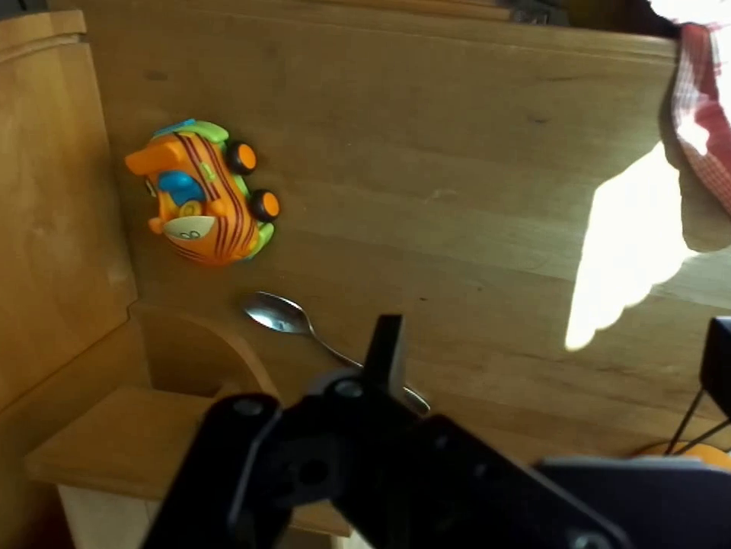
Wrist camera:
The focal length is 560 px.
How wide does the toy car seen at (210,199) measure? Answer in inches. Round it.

4 inches

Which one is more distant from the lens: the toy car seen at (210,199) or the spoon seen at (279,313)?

the spoon

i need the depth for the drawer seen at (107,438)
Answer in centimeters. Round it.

36 centimeters

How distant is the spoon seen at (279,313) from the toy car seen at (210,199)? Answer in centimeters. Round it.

13 centimeters

